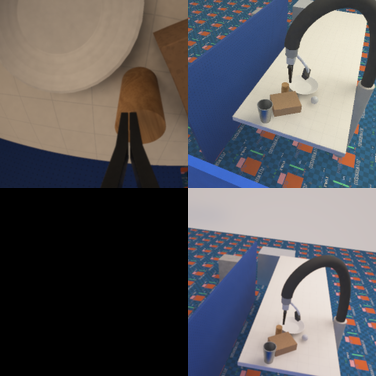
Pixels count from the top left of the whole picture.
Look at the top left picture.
depth of the cylinder at pixel (142, 103) - 106 mm.
farther from viewpoint the point at (99, 153) vs the point at (187, 117) - The point at (99, 153).
more distant: the point at (128, 180) or the point at (106, 28) - The point at (128, 180).
the cylinder at pixel (142, 103) ↔ the point at (142, 36) distance - 69 mm.
